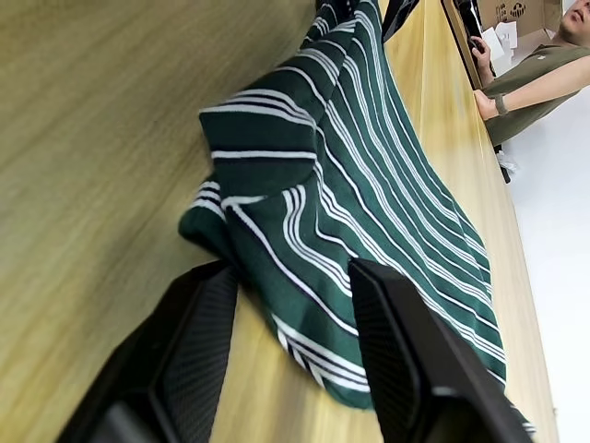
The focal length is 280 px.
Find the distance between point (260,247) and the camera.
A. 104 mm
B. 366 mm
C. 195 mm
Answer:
A.
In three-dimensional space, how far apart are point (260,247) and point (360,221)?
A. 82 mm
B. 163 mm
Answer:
A.
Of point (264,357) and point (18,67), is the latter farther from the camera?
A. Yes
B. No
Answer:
B.
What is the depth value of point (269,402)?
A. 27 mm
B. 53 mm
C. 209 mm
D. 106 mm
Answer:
D.
